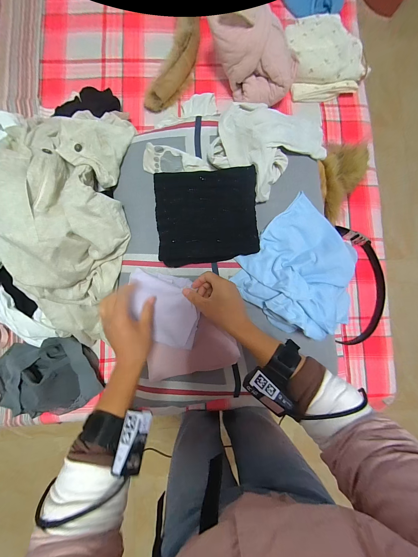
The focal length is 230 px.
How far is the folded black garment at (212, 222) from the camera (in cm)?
43.9
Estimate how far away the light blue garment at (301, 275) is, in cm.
45.4
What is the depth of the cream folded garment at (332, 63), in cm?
78.0
